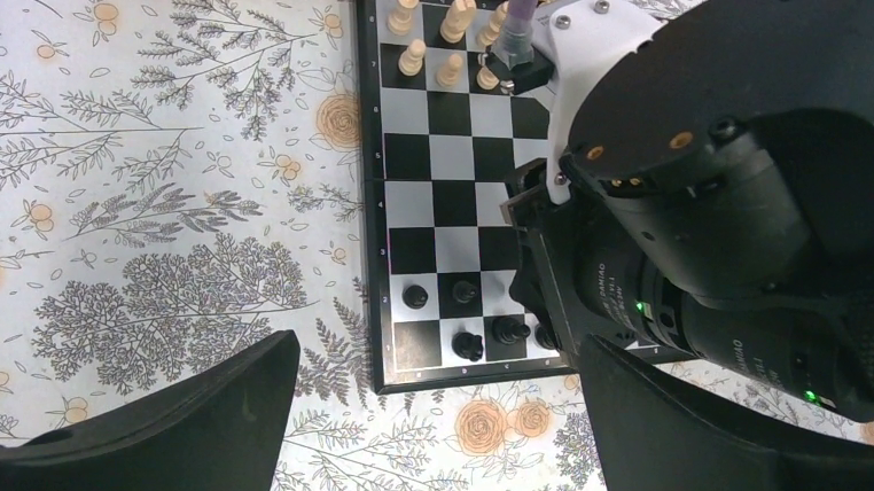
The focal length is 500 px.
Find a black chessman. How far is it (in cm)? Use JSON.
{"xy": [510, 332], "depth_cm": 33.9}
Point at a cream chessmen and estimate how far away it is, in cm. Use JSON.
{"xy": [396, 28], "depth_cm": 33.4}
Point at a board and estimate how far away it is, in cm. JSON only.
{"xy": [450, 137], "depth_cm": 34.5}
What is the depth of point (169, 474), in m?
0.079
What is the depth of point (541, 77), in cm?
18.8
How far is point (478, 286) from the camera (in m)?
0.344
